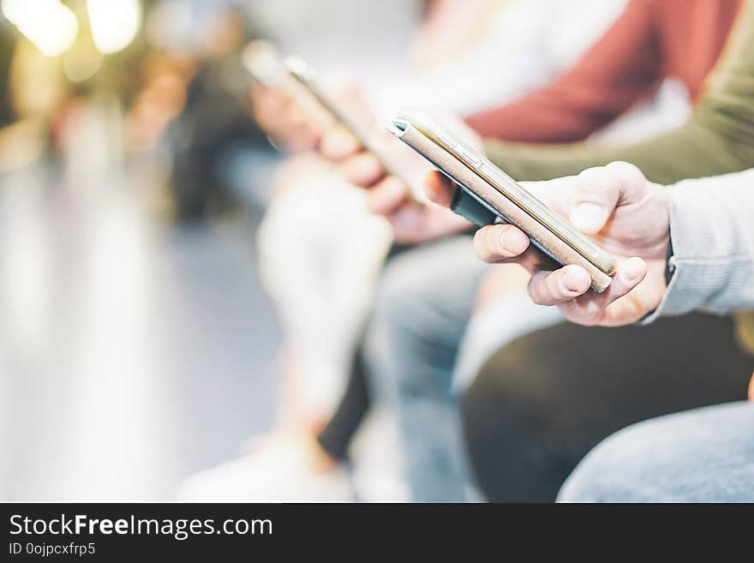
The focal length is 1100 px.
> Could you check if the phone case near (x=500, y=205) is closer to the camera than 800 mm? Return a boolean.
true
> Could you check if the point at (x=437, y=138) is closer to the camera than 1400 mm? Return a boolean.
true
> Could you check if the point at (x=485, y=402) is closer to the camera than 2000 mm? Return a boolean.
true
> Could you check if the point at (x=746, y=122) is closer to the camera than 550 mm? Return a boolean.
false
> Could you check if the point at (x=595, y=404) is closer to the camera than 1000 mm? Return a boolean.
true
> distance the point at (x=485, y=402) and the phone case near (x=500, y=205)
They're about 237 mm apart.
